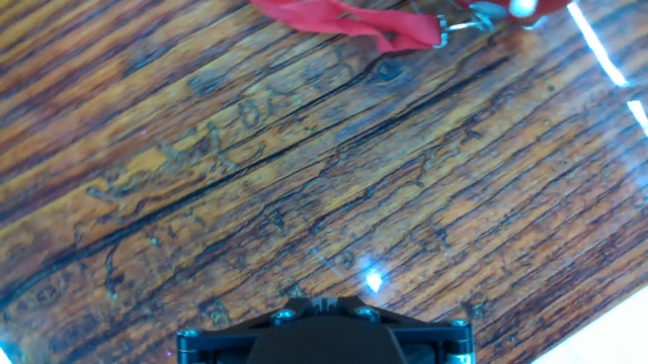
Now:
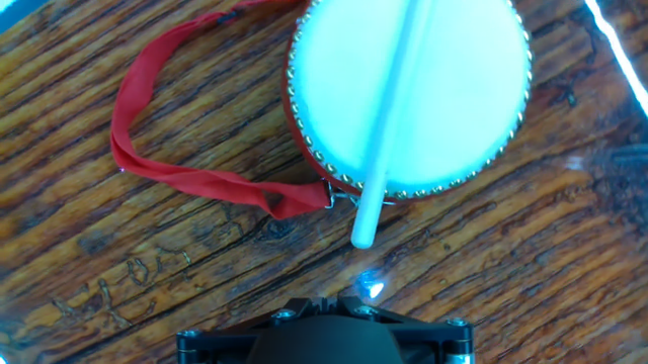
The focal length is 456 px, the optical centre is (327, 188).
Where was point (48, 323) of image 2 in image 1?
[151, 168]
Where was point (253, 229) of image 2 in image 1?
[363, 71]
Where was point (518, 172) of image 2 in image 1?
[614, 16]
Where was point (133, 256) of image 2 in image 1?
[244, 98]
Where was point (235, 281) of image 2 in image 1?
[344, 124]
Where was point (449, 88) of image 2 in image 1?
out of view
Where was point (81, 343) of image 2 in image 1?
[187, 189]
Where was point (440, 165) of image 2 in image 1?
out of view
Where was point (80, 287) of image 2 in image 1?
[188, 130]
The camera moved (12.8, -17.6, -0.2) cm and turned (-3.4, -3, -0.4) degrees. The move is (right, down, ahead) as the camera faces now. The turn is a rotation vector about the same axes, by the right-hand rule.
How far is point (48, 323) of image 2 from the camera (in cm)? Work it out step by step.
Same point in image 1: (151, 168)
Lens distortion: small
With the camera's turn undone = (151, 168) rotated by (3.4, 3, 0.4) degrees = (177, 140)
Shift in y = 140 - 323 = -183 px
Pixels from centre = 140 - 188 = -48 px
Depth = (focal length * move down - pixels from centre * move ahead) / shift = (456 * (-17.6) - (-48) * (-0.2)) / (-183) = (-8025.6 - 9.6) / (-183) = -8035.2 / (-183) = 43.9 cm
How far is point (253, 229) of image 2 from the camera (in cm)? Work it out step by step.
Same point in image 1: (363, 71)
Lens distortion: small
With the camera's turn undone = (363, 71) rotated by (3.4, 3, 0.4) degrees = (389, 41)
Shift in y = 41 - 229 = -188 px
Pixels from centre = 41 - 188 = -147 px
Depth = (focal length * move down - pixels from centre * move ahead) / shift = (456 * (-17.6) - (-147) * (-0.2)) / (-188) = (-8025.6 - 29.4) / (-188) = -8055 / (-188) = 42.8 cm
